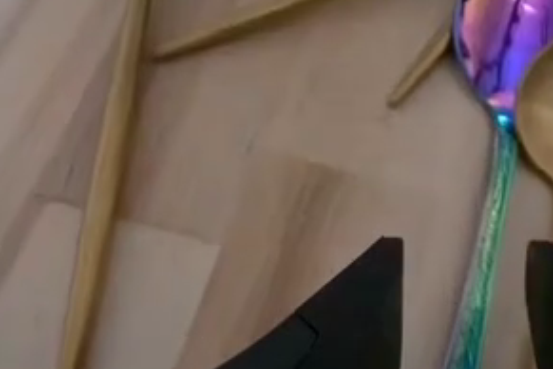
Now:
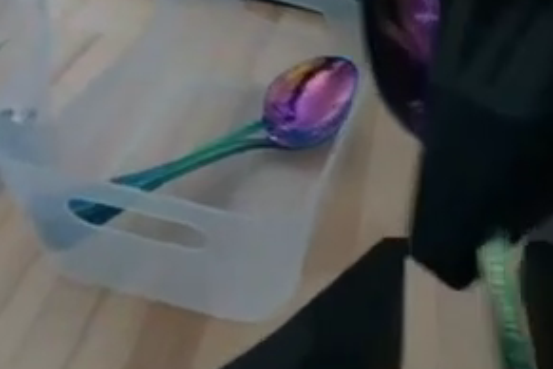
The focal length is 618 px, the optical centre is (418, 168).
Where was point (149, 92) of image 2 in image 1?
out of view
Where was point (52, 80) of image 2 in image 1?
out of view
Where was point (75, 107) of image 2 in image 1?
out of view
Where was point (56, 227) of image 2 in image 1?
out of view
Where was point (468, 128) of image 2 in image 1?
moved
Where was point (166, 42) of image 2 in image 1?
out of view
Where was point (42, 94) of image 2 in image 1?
out of view
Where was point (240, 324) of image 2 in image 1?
out of view
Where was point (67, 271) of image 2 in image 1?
out of view
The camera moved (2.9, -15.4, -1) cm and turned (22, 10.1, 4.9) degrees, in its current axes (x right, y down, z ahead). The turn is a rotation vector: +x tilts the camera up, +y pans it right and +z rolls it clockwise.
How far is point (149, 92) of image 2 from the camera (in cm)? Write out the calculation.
Match in image 1: out of view, so can't triangulate
Estimated depth ~ 40.2 cm
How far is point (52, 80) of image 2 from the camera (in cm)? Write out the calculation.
Match in image 1: out of view, so can't triangulate
Estimated depth ~ 39.7 cm
